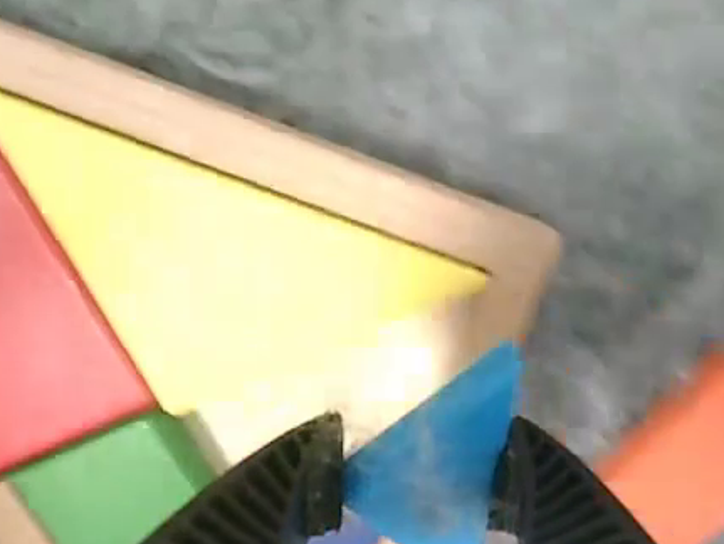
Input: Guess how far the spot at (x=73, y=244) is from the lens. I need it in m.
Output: 0.146 m.
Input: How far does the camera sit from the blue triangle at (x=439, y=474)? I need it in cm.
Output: 11.4 cm.
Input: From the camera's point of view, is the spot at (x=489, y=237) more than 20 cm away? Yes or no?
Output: No.
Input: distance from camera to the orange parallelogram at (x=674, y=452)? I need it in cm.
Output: 14.6 cm.
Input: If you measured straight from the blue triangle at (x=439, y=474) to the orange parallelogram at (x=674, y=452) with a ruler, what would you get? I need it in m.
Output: 0.060 m.
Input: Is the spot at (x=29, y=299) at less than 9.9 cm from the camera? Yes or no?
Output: No.
